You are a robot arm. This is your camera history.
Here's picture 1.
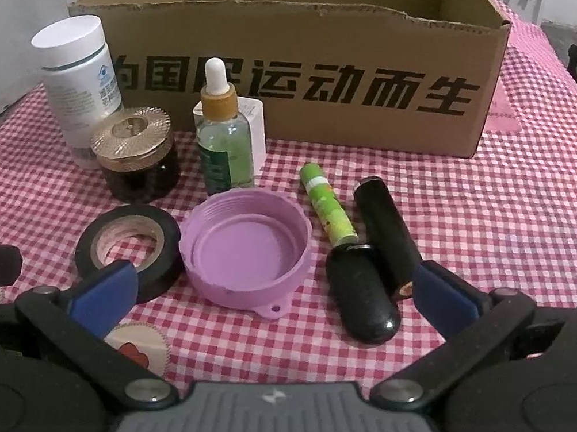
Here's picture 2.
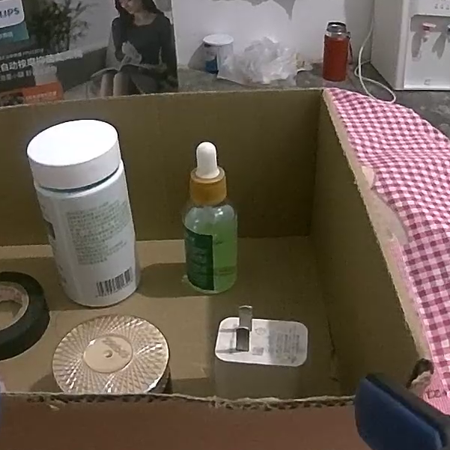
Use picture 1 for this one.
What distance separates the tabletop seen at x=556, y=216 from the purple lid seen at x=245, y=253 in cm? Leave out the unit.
22.2
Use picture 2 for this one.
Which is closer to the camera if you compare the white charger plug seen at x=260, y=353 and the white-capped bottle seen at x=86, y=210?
white charger plug
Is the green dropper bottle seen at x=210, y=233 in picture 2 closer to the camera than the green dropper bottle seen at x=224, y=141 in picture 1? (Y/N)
N.
